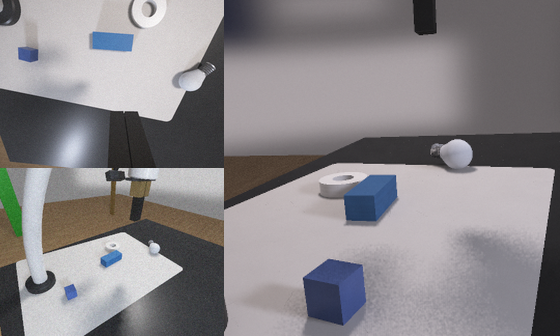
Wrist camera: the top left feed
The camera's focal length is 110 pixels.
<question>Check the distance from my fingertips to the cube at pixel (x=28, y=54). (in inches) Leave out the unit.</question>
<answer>11.3</answer>
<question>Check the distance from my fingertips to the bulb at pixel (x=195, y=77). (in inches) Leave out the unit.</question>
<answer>9.4</answer>
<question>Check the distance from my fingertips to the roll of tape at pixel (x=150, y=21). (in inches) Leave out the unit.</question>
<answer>8.9</answer>
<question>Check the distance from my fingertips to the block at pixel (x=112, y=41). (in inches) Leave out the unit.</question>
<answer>7.4</answer>
